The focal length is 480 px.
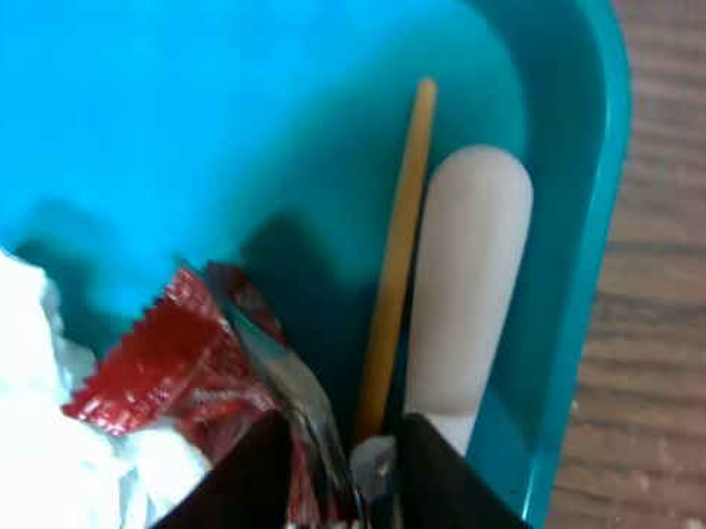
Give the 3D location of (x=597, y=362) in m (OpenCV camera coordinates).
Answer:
(0.057, 0.023, 0.112)

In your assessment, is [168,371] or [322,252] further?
[322,252]

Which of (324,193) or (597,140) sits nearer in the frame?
(597,140)

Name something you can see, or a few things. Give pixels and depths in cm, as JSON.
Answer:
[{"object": "white fork handle", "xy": [472, 252], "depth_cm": 9.9}, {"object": "wooden stick", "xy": [400, 252], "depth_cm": 10.8}, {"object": "red-and-white wrapper", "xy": [169, 366], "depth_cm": 8.6}]

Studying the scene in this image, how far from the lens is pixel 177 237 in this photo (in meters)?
0.12

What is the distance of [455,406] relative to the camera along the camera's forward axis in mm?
103

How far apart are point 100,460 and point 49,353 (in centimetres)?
2.7

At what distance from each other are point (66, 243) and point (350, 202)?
79 mm

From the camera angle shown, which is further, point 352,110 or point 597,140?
point 352,110

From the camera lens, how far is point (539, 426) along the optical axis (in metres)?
0.10

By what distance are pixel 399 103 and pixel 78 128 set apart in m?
0.08

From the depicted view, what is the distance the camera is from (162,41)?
0.11 metres

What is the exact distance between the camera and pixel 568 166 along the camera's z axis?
9.4 cm

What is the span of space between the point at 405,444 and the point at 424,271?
37mm

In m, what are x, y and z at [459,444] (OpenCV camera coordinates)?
(0.023, 0.039, 0.104)

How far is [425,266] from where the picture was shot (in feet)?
0.34

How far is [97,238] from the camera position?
0.411ft

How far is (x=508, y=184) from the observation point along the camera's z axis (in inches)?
3.84
